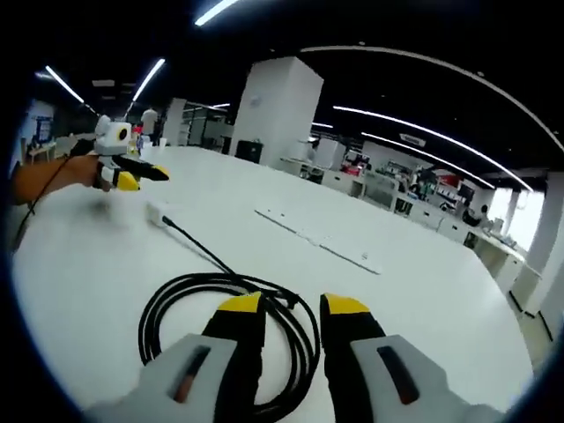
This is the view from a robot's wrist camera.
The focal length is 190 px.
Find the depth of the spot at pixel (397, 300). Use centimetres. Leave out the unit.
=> 22.7
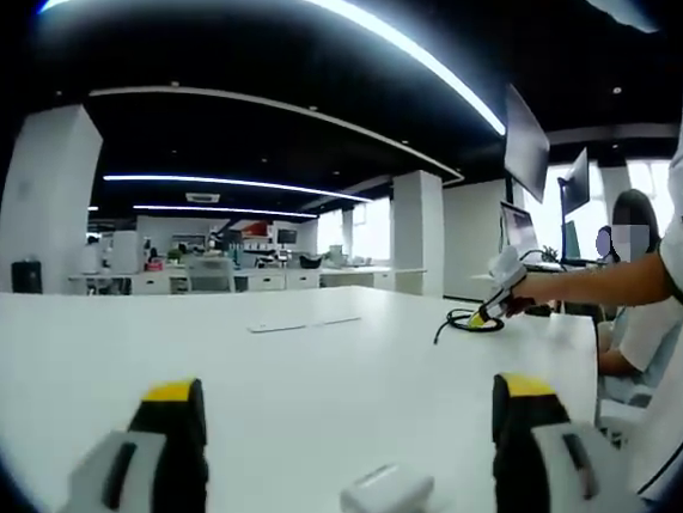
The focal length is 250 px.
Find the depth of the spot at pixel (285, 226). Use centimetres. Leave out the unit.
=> 665.3
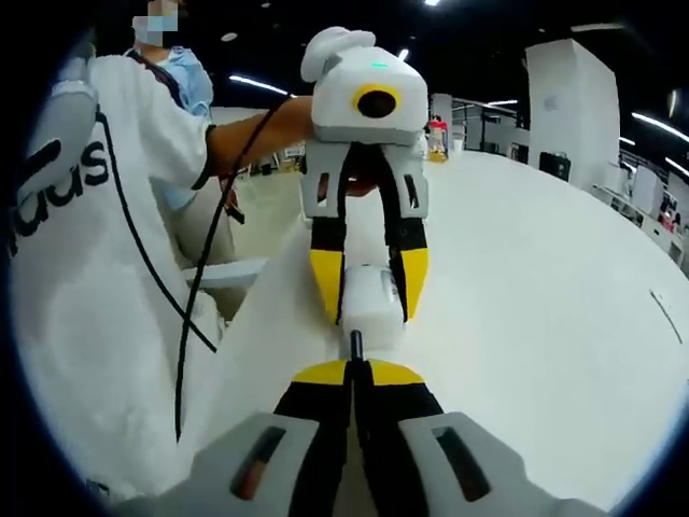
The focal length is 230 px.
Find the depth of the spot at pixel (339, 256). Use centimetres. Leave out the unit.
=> 14.6
